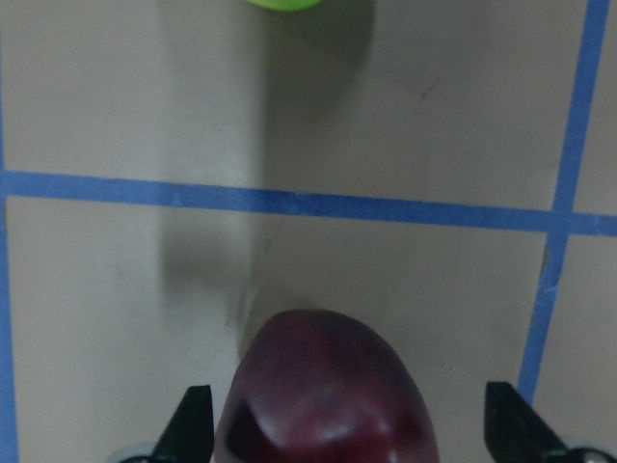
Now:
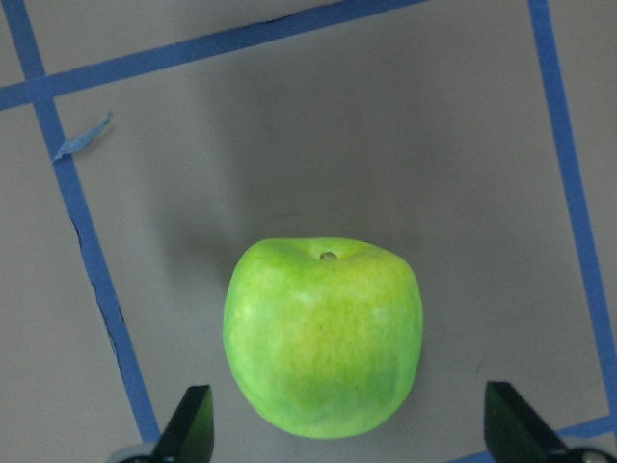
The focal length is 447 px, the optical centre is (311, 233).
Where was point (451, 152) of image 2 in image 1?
out of view
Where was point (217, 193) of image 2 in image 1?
out of view
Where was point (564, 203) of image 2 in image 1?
out of view
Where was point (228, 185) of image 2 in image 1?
out of view
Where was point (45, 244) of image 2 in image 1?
out of view
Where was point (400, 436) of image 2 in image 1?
[302, 140]
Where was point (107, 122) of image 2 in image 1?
out of view
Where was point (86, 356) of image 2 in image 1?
out of view
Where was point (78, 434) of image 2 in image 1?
out of view
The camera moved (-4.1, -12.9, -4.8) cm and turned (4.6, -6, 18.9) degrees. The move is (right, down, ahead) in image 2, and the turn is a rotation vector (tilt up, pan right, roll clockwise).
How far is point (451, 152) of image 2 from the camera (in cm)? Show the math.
In image 1: out of view, so can't triangulate
Depth by eye ≈ 21.7 cm
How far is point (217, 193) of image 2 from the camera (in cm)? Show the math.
In image 1: out of view, so can't triangulate
Depth by eye ≈ 21.4 cm
